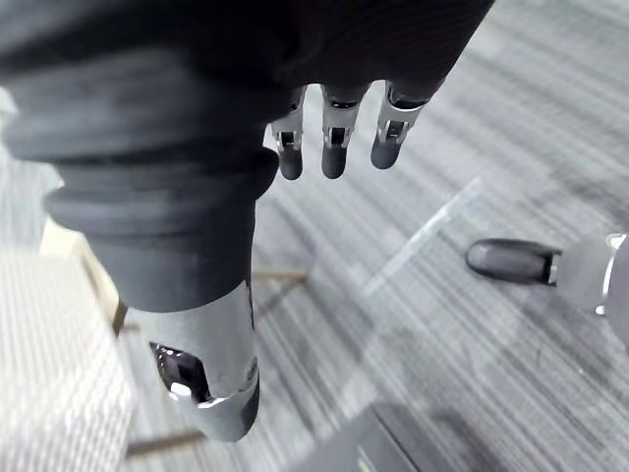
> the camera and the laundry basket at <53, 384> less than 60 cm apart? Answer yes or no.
yes
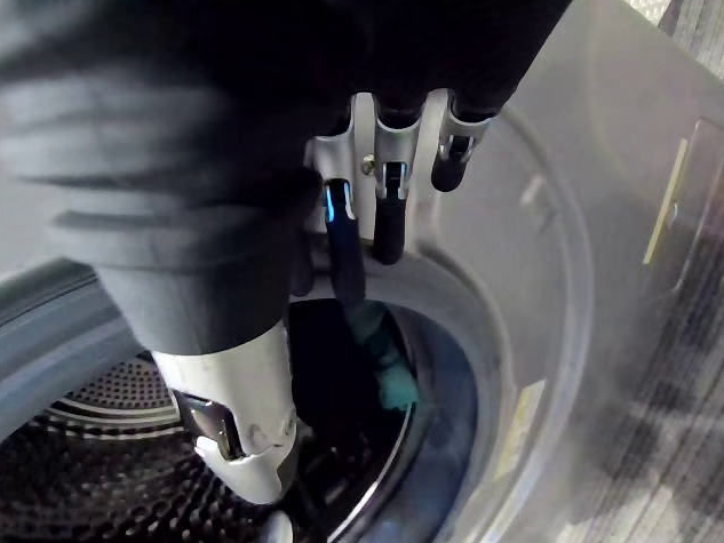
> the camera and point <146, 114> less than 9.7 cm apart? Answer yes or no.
yes
